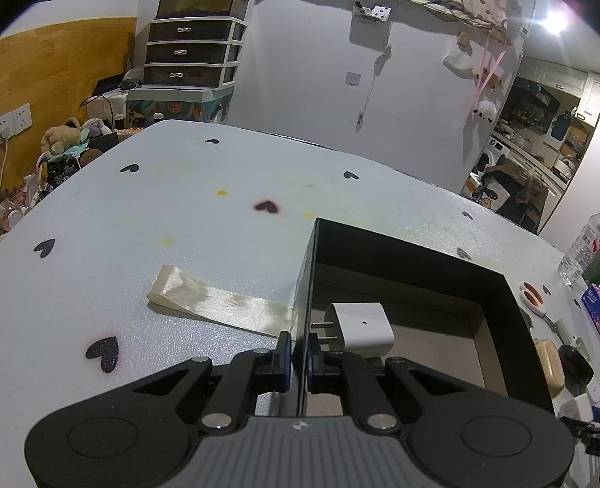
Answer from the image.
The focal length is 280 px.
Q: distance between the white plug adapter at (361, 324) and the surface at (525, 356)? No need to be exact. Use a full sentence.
Taking depth into account, the white plug adapter at (361, 324) and the surface at (525, 356) are 147 millimeters apart.
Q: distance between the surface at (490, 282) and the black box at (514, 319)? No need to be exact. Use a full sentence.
Taking depth into account, the surface at (490, 282) and the black box at (514, 319) are 49 millimeters apart.
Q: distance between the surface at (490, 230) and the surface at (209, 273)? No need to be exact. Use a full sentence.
Taking depth into account, the surface at (490, 230) and the surface at (209, 273) are 529 millimeters apart.
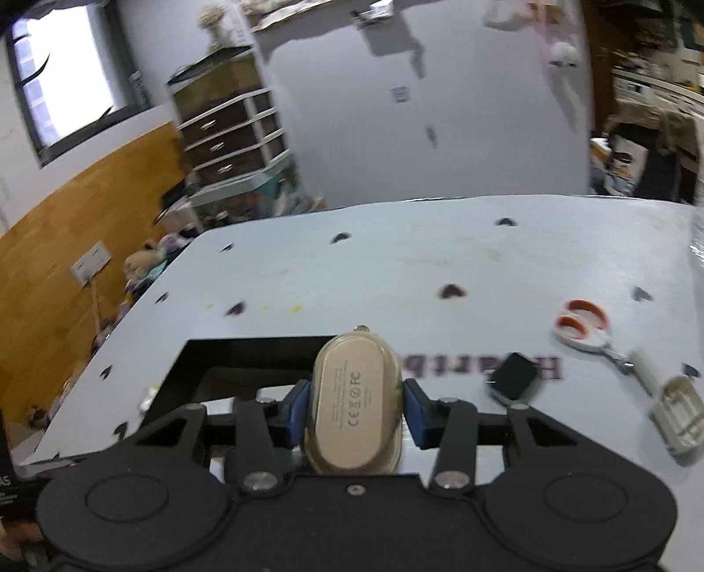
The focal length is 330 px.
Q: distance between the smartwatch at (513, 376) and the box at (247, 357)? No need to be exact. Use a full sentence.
Taking depth into account, the smartwatch at (513, 376) and the box at (247, 357) are 241 millimeters apart.
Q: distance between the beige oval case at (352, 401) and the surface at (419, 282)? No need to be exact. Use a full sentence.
Taking depth into account, the beige oval case at (352, 401) and the surface at (419, 282) are 279 millimeters apart.
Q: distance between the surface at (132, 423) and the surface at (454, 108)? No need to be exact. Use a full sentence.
Taking depth into account, the surface at (132, 423) and the surface at (454, 108) are 1192 millimeters apart.
